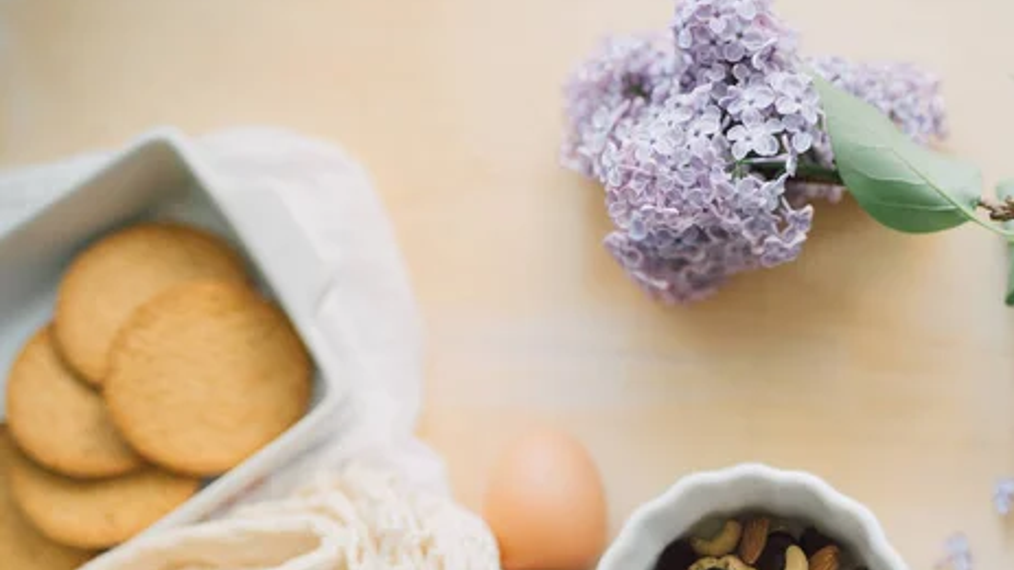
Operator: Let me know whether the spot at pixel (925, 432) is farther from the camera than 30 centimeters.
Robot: yes
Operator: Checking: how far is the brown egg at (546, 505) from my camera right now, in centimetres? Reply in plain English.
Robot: Maybe 53 centimeters.
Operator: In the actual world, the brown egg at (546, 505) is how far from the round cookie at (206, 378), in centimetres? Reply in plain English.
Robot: roughly 11 centimeters
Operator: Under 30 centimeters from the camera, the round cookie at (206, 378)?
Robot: no
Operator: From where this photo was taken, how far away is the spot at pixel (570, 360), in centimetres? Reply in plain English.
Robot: Roughly 57 centimeters from the viewpoint.
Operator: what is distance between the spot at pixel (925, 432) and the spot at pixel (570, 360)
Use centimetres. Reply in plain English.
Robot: Around 12 centimeters.
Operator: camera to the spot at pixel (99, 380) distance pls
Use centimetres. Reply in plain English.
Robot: Its depth is about 54 centimeters.
